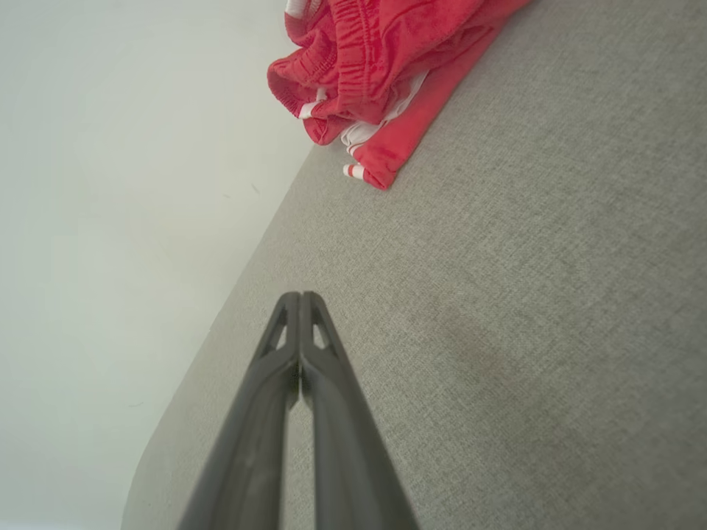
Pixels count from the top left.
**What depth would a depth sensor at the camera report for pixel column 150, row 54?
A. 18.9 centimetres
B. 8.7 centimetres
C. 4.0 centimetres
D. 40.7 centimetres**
D

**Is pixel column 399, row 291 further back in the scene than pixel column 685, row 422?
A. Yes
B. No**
A

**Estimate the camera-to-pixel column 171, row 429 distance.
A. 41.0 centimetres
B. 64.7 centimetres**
A

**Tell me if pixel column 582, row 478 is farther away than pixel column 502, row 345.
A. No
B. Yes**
A

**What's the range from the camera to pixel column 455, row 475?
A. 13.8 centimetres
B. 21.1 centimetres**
A

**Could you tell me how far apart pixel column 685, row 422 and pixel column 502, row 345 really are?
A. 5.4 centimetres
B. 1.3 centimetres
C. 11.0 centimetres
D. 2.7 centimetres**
A

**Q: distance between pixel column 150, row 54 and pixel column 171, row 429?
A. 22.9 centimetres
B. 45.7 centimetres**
B

